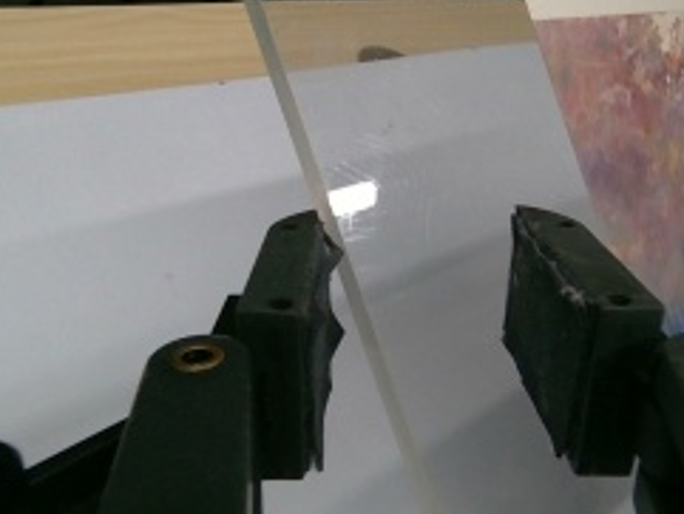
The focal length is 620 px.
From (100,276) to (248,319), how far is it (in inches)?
7.27

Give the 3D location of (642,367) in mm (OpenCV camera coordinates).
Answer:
(38, 14, 75)

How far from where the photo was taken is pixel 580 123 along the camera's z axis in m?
0.15

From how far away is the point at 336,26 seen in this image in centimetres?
10.6

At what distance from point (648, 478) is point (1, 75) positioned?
331mm

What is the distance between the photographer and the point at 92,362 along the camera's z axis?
22.1 cm

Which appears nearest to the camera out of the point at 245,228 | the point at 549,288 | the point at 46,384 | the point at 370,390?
the point at 549,288

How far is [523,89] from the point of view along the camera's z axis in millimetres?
136

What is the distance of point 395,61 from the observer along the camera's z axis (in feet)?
0.37

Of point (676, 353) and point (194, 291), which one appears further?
point (194, 291)

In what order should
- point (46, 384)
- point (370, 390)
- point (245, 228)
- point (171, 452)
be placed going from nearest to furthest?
point (171, 452), point (46, 384), point (370, 390), point (245, 228)

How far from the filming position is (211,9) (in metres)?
0.41

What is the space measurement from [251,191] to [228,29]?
0.16 meters

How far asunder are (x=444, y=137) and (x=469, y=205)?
0.01 m

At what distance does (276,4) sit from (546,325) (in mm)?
66

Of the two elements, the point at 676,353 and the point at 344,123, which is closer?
the point at 676,353

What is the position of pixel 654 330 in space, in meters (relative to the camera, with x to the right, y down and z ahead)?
(0.039, 0.009, 0.074)

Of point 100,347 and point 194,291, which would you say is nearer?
point 100,347

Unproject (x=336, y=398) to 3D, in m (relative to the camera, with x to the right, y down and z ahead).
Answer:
(-0.002, 0.055, 0.240)

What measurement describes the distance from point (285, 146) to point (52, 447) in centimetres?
18.4

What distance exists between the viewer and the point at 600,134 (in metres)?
0.15

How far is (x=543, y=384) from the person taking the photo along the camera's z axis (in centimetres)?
9.0

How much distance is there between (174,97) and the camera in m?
0.32
